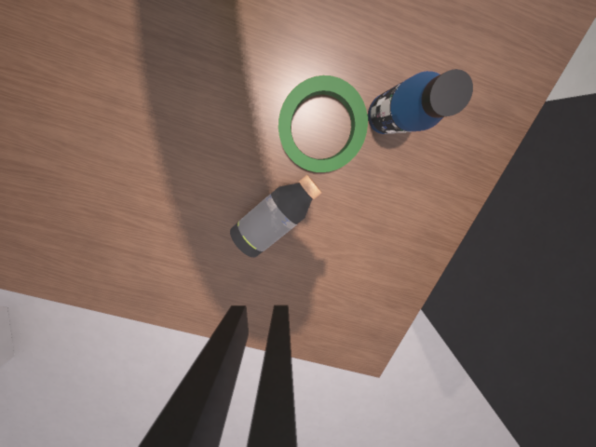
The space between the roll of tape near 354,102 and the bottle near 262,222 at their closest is 0.005 m.
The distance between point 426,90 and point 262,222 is 0.203 m.
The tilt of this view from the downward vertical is 20°.
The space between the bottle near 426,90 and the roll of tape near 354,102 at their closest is 0.006 m.
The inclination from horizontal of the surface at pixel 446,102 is 0°.
